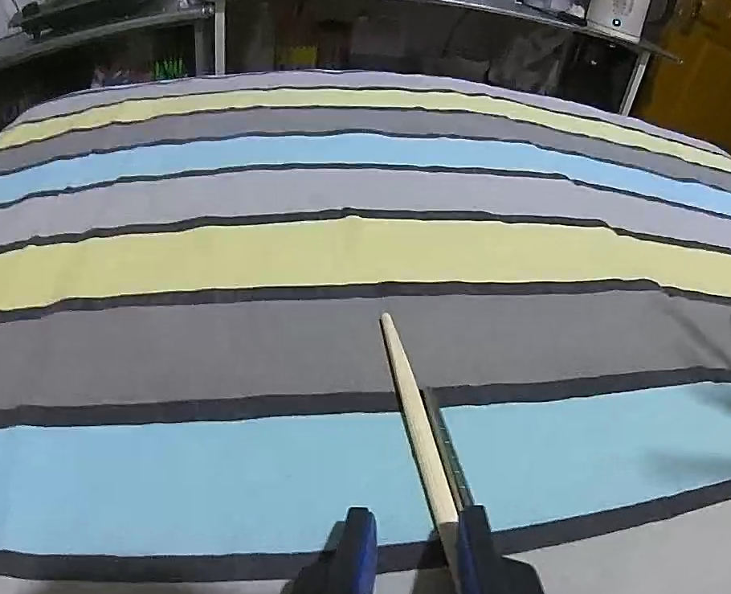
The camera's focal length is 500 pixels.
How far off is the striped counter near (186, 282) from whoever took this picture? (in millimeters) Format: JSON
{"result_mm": 187}
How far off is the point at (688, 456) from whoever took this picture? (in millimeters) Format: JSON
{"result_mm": 140}
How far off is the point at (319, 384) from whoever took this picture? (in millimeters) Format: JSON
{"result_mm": 154}
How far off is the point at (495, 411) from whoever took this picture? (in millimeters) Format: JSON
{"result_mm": 150}
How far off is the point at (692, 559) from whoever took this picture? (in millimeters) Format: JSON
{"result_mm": 111}
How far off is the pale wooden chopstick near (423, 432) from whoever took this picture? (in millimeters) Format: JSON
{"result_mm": 142}
